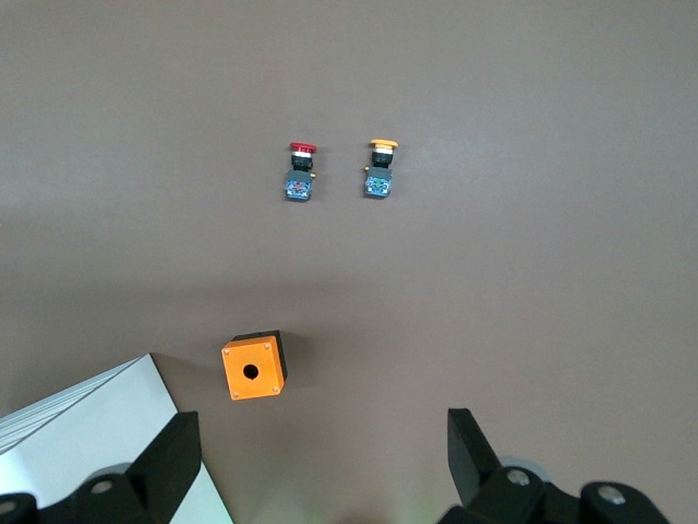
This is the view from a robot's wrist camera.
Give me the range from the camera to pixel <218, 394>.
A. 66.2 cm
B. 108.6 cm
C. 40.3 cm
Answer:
A. 66.2 cm
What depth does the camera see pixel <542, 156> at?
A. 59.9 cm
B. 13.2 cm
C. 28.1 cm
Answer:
A. 59.9 cm
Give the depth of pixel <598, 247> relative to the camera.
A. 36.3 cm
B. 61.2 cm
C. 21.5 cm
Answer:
B. 61.2 cm
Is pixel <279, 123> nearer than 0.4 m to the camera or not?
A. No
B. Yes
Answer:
A. No
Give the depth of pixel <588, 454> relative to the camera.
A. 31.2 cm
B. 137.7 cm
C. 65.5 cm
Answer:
C. 65.5 cm
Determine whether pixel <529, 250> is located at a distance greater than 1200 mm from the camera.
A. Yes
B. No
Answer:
B. No
